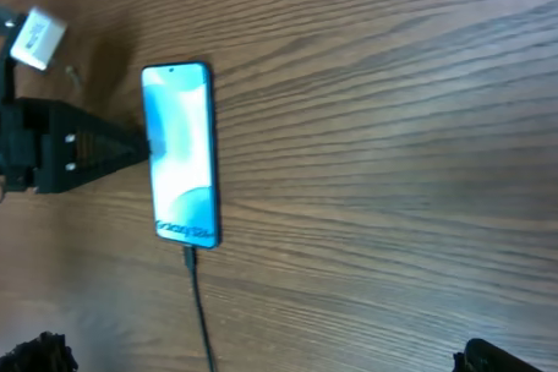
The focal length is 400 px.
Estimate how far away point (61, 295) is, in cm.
52.5
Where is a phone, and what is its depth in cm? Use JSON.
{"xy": [176, 83], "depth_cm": 32.4}
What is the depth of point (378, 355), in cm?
30.2
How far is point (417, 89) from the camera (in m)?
0.242
